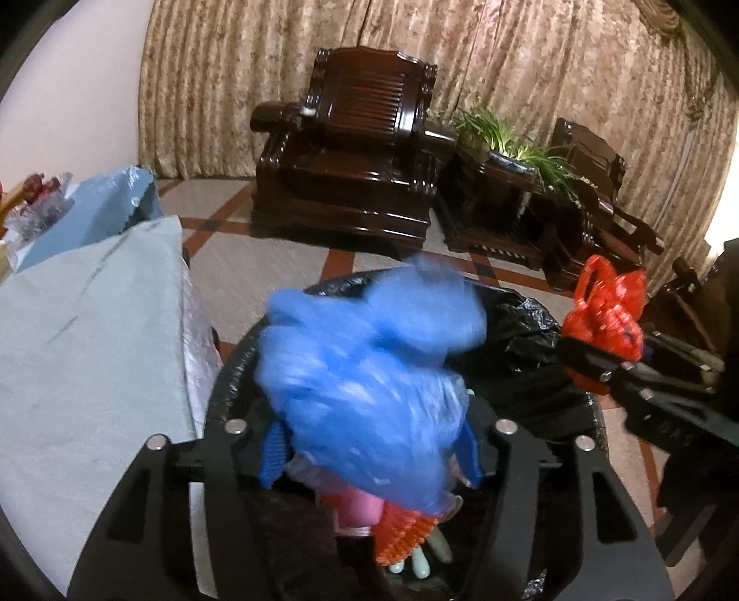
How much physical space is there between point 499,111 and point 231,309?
72.92 inches

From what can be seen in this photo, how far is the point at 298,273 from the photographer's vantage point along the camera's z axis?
1100 millimetres

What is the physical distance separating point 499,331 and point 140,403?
13.94 inches

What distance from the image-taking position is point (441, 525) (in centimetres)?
22.9

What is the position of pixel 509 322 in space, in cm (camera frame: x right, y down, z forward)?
(14.8, 2.0, 28.1)

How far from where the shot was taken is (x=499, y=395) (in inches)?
11.17

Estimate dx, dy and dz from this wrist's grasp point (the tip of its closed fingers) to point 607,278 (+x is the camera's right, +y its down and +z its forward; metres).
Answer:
(0.158, -0.052, 0.011)

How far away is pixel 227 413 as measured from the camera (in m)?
0.164

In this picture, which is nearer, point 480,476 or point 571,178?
point 480,476

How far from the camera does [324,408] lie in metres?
0.083

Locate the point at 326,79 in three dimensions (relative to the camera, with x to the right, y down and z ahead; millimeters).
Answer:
(-253, -1266, 1223)

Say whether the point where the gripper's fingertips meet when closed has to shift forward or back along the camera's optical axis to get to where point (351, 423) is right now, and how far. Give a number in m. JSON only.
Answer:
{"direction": "back", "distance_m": 0.049}

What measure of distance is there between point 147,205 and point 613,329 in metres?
1.125

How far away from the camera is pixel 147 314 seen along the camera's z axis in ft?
0.739

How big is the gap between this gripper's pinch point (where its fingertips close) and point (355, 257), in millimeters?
1138

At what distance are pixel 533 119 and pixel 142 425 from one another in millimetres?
2183

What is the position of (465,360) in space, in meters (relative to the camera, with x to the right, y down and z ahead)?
(0.112, 0.068, 0.323)

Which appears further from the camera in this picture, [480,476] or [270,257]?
[270,257]

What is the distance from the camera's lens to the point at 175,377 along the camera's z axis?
177 millimetres

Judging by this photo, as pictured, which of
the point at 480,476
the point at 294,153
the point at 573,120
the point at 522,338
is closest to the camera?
the point at 480,476

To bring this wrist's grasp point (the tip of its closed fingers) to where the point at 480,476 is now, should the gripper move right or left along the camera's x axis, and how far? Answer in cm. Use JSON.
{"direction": "right", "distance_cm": 2.9}

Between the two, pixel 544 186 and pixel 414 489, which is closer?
pixel 414 489

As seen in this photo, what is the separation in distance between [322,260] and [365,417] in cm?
114.9

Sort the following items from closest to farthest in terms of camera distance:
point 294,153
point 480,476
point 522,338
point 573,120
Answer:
point 480,476 < point 522,338 < point 294,153 < point 573,120

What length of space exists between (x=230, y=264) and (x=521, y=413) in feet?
3.736

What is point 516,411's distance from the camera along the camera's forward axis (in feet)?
0.857

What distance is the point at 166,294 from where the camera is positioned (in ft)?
0.788
